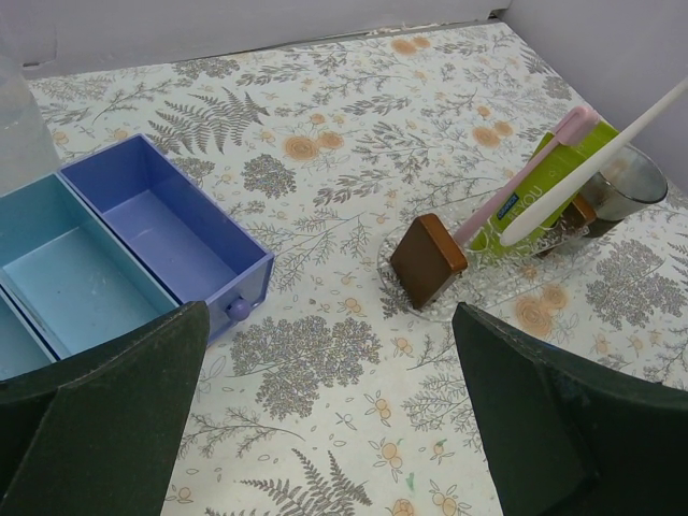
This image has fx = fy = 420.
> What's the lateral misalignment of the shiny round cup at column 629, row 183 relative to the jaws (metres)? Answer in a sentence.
Lining my fingers up with the shiny round cup at column 629, row 183 takes a sideways move of 0.311 metres to the right.
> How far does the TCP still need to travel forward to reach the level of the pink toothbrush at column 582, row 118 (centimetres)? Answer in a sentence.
Measured along the approach axis, the fingertips are short of the pink toothbrush at column 582, row 118 by 18.6 centimetres.
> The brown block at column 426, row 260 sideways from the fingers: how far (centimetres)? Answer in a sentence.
The off-center distance of the brown block at column 426, row 260 from the gripper centerline is 8.0 centimetres to the right.
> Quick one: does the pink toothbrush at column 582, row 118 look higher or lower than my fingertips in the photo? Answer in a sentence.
In the photo, the pink toothbrush at column 582, row 118 appears higher than the fingertips.
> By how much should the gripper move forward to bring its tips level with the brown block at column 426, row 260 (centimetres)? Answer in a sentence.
The forward offset of the brown block at column 426, row 260 from the gripper's fingertips along the tool axis is 15.5 centimetres.
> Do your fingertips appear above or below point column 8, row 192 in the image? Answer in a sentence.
In the image, the fingertips are below point column 8, row 192.
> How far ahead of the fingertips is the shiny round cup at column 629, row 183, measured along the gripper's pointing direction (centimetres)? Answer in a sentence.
Along the tool axis, the shiny round cup at column 629, row 183 sits beyond the tool tip by 26.7 centimetres.
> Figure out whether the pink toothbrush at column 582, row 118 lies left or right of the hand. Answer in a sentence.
For alignment with the pink toothbrush at column 582, row 118, the direction of travel is right.
